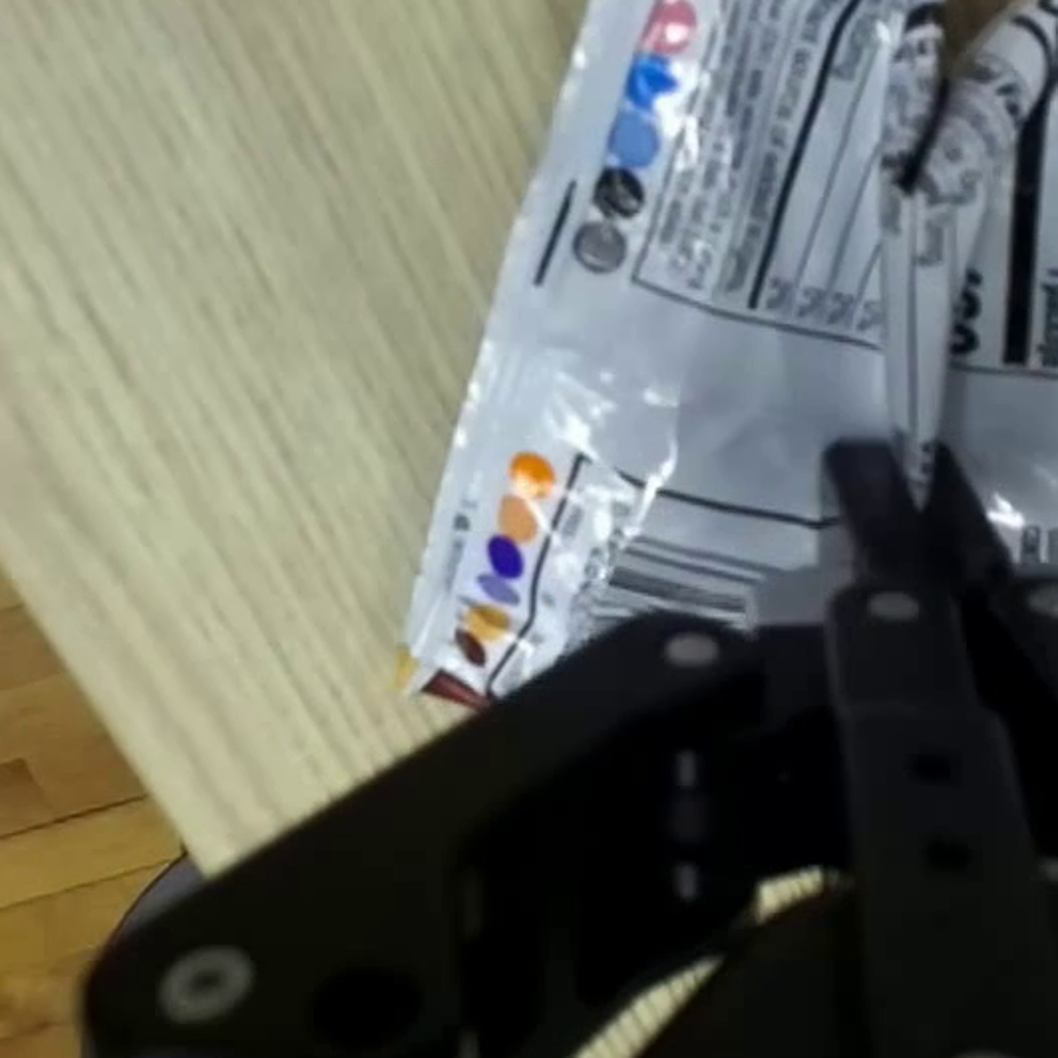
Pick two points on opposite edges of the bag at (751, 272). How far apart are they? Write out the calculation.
Actual size ≈ 4.3 cm
Opposite edges: (525, 207), (882, 310)
Size in the image = √((882 − 525)² + (310 − 207)²) = 372 px
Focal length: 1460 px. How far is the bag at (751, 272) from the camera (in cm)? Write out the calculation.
Depth = focal length × actual size / size in the image = 1460 × 4.3 / 372 = 16.9 cm
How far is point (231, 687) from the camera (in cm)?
21.0
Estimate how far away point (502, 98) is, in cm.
17.7
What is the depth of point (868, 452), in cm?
16.3
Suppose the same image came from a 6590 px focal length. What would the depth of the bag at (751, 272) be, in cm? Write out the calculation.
Depth = focal length × actual size / size in the image = 6590 × 4.3 / 372 = 76.2 cm
